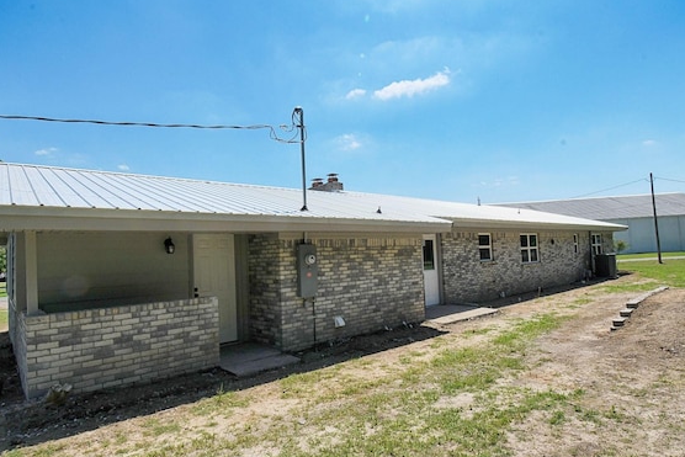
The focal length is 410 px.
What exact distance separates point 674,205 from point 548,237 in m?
34.6

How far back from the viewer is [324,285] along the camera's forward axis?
7.57 meters

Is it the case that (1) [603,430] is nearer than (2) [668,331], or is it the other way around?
(1) [603,430]

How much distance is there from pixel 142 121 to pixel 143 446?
6102mm

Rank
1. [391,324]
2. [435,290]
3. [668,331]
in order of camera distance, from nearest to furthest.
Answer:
[668,331]
[391,324]
[435,290]

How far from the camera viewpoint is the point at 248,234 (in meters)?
7.82

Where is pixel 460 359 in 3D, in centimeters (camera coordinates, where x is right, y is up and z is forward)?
(180, -200, 621)

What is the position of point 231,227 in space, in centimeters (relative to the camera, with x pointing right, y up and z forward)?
(-162, 1, 592)

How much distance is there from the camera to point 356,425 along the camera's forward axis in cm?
395

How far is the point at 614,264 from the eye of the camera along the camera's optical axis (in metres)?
17.7

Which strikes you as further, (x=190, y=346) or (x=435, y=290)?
(x=435, y=290)

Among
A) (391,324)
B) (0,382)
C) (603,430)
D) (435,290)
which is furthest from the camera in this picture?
(435,290)

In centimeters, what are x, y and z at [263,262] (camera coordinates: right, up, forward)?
(-144, -63, 738)

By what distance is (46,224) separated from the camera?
4.47m

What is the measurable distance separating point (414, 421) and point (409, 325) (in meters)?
4.97

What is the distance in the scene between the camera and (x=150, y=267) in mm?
6787

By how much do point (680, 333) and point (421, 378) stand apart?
469 centimetres

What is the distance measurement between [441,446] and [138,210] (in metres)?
4.23

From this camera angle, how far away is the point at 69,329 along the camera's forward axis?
5.00 meters

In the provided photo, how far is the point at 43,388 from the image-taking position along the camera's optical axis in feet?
15.9

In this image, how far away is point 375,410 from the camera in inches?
170

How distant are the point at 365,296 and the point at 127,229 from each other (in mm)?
4648

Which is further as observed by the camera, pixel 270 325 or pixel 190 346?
pixel 270 325
